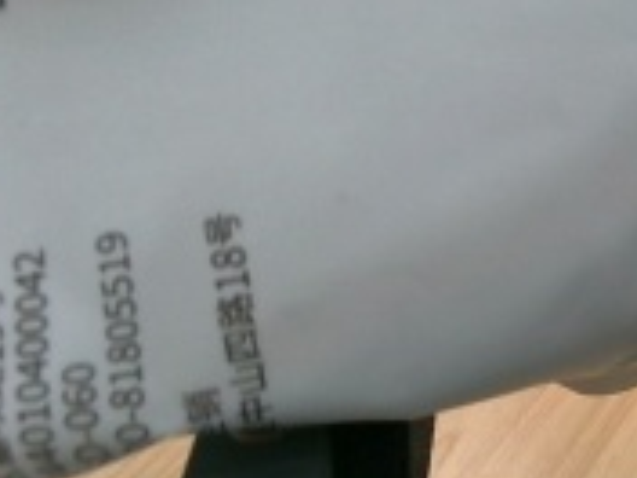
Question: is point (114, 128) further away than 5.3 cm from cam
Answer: yes

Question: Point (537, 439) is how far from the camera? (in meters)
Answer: I'd estimate 0.231 m.

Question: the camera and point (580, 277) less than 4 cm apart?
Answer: no

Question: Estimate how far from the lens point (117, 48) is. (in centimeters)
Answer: I'd estimate 7.2 cm.

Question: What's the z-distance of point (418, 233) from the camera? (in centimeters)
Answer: I'd say 5.8 cm.

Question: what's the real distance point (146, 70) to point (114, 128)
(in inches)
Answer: Roughly 0.2 in.

